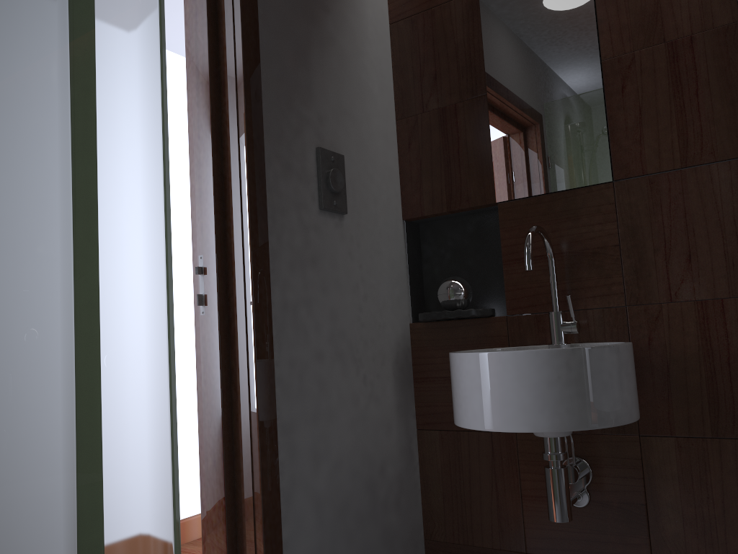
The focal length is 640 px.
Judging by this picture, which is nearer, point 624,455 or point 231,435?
point 231,435

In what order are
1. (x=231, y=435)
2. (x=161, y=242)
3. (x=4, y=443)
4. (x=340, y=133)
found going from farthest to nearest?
(x=340, y=133), (x=231, y=435), (x=161, y=242), (x=4, y=443)

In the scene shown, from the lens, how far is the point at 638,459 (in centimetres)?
156

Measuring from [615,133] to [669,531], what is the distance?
3.21ft

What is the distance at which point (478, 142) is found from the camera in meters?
1.84

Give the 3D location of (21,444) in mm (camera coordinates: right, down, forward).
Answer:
(-131, 63, 241)

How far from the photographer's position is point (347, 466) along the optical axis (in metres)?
1.61

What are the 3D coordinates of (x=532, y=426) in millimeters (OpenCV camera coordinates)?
(331, 303, 1296)

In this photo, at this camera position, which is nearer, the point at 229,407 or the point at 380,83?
the point at 229,407

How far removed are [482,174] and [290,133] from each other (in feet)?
1.91

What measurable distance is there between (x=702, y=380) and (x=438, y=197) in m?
0.85

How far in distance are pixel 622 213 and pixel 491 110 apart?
48cm

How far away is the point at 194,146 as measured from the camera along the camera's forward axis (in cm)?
149

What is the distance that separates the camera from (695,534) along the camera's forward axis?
1.48 meters

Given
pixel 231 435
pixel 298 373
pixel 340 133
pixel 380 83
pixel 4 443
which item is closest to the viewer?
pixel 4 443

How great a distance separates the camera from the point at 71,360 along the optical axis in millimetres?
260

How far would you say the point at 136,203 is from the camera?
0.97 ft

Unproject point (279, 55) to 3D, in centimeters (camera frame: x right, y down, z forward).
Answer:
(-22, -54, 157)

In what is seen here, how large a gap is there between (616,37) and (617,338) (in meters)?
0.77

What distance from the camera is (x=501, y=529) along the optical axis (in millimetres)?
1748

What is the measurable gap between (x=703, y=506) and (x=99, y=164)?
1600 mm

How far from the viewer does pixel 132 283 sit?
29 cm
